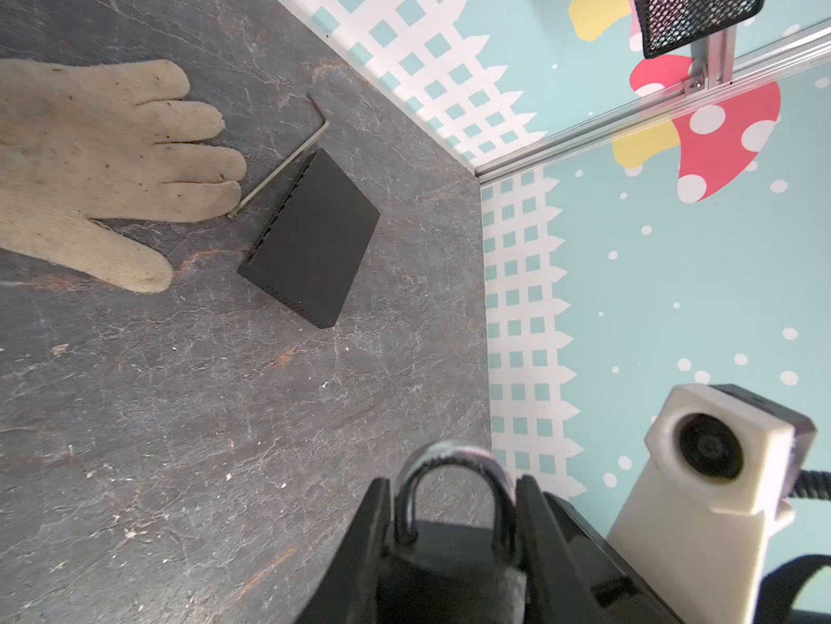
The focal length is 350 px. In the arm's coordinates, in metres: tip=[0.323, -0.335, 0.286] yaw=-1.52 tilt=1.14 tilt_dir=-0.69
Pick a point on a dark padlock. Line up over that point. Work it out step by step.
Dark padlock: at (446, 545)
Spot straight below the gripper: (116, 446)
Gap right in the picture ≈ -0.008 m, after correcting for the viewing angle (in raw pixels, the point is right of the landing spot)
Gap up in the picture ≈ -0.007 m
Picture right, in the arm's axes = (cos(yaw), sin(yaw)) = (cos(-1.52), sin(-1.52)) = (0.051, -0.999)
Picture up, in the arm's axes = (-sin(yaw), cos(yaw)) = (0.999, 0.051)
Move = gap right · picture right + gap up · picture up = -0.008 · (0.051, -0.999) + (-0.007) · (0.999, 0.051) = (-0.007, 0.008) m
New position = tip + move = (0.323, -0.335) + (-0.007, 0.008) = (0.316, -0.327) m
Length of the move = √((-0.007)² + 0.008²) = 0.011 m
Lined up already (within 0.02 m)? 0.011 < 0.02, so yes
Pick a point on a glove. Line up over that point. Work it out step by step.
Glove: at (65, 161)
Spot straight below the gripper: (116, 446)
Gap right in the picture ≈ -0.061 m
Gap up in the picture ≈ 0.170 m
Picture right, in the arm's axes = (cos(yaw), sin(yaw)) = (cos(-1.52), sin(-1.52)) = (0.051, -0.999)
Picture up, in the arm's axes = (-sin(yaw), cos(yaw)) = (0.999, 0.051)
Move = gap right · picture right + gap up · picture up = -0.061 · (0.051, -0.999) + 0.170 · (0.999, 0.051) = (0.167, 0.070) m
New position = tip + move = (0.323, -0.335) + (0.167, 0.070) = (0.490, -0.265) m
Length of the move = √(0.167² + 0.070²) = 0.181 m
Lined up already (within 0.02 m)? 0.181 ≥ 0.02, so no
